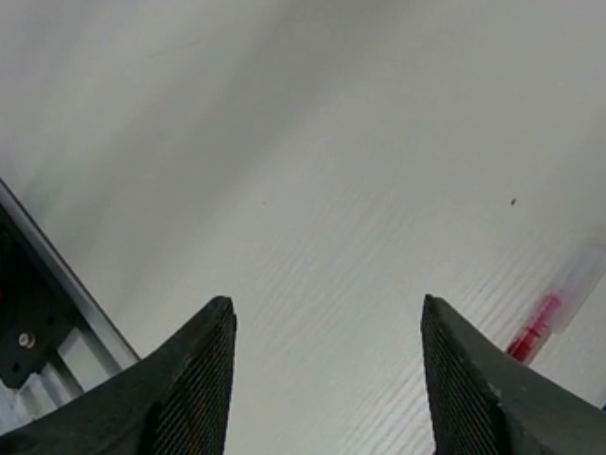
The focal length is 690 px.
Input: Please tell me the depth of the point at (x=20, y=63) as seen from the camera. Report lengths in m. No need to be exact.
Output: Around 0.57 metres.
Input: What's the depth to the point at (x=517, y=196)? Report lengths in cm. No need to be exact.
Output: Around 34 centimetres.
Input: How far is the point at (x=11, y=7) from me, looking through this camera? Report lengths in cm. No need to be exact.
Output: Around 61 centimetres.
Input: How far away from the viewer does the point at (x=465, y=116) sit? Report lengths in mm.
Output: Around 362 millimetres.
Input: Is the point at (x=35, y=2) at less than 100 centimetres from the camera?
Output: Yes.
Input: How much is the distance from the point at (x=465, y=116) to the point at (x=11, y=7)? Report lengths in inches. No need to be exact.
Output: Around 17 inches.
